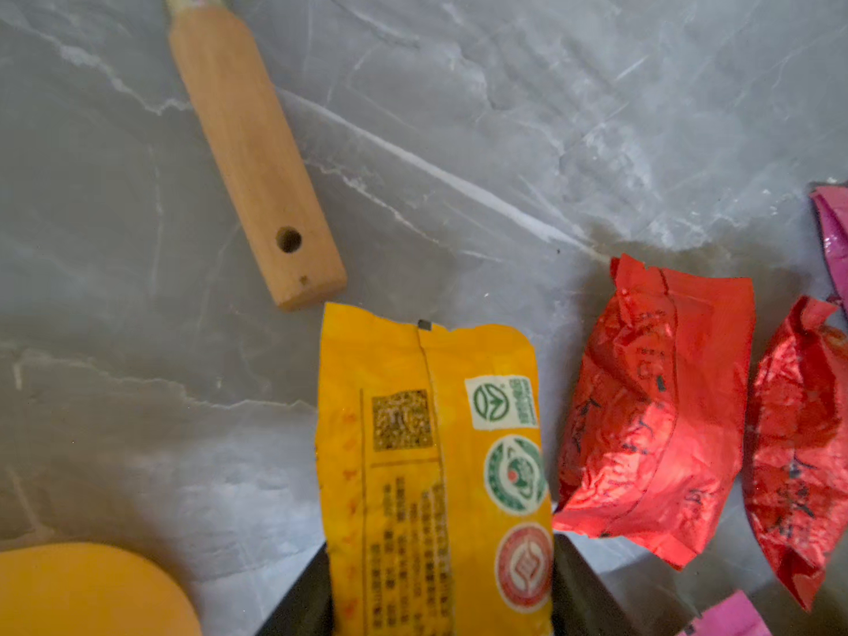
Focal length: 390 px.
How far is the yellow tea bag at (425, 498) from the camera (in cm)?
7.5
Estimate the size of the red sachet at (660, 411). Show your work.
True size ~ 9.4 cm
Edge pixels: (631, 539), (693, 275)
Size in the image = sqrt((693 - 631)**2 + (539 - 275)**2) = 271 px
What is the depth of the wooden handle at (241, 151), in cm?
10.7
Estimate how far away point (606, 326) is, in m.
0.138
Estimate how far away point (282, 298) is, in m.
0.112
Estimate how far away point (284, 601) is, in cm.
7.1
